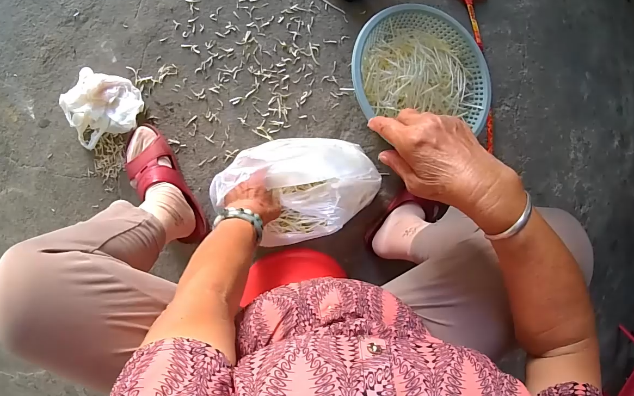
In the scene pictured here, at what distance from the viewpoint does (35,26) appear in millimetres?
511

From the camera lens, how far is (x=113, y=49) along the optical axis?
559 mm

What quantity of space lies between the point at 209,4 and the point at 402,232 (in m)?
0.59

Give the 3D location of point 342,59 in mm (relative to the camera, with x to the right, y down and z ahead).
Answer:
(59, -280, 636)

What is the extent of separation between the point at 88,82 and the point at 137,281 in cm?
46.2

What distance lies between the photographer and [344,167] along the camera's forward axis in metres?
0.61

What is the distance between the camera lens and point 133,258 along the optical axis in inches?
13.99

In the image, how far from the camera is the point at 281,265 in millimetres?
652

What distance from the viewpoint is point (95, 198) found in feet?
2.01

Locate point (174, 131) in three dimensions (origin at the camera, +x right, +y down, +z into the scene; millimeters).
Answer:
(-276, -136, 612)

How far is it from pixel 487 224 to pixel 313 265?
0.43 meters

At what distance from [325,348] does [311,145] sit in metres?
0.42

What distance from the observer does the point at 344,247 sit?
731mm

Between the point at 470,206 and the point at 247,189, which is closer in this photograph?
the point at 470,206

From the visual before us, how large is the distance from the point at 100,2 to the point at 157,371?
29.52 inches

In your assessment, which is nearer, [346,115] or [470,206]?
[470,206]

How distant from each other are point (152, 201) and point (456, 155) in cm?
47.3

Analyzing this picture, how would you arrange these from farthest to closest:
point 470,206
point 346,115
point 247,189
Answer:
point 346,115 > point 247,189 > point 470,206

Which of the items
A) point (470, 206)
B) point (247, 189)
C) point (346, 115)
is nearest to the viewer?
point (470, 206)

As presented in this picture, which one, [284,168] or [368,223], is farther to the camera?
[368,223]

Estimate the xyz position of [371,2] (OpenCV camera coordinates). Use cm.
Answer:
(13.1, -41.6, 62.4)

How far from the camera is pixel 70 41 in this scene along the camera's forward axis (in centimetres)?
53.7

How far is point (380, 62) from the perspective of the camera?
616 millimetres
